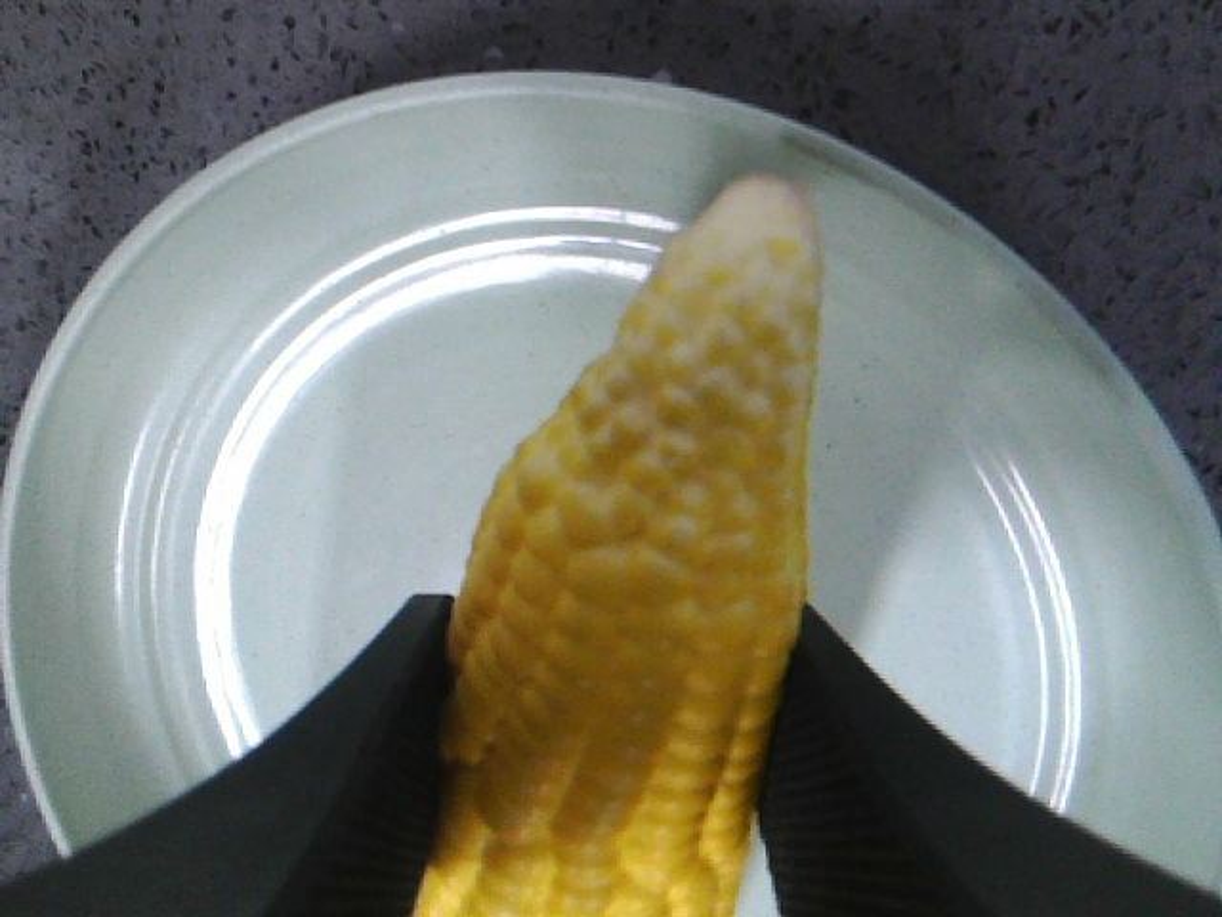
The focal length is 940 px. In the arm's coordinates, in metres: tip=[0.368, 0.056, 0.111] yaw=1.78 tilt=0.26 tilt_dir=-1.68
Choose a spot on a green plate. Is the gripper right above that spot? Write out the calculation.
Green plate: at (266, 440)
Spot straight below the gripper: (611, 665)
Offset right in the image: about -0.074 m
Offset up in the image: about 0.011 m
Image right, in the arm's axes = (cos(yaw), sin(yaw)) = (cos(1.78), sin(1.78)) = (-0.208, 0.978)
Image up, in the arm's axes = (-sin(yaw), cos(yaw)) = (-0.978, -0.208)
Move = offset right * image right + offset up * image up = -0.074 * (-0.208, 0.978) + 0.011 * (-0.978, -0.208) = (0.005, -0.075) m
Target = tip + move = (0.368, 0.056) + (0.005, -0.075) = (0.373, -0.019) m
Distance to move = sqrt(0.005^2 + (-0.075)^2) = 0.075 m
Lined up (within 0.02 m)? 0.075 >= 0.02, so no
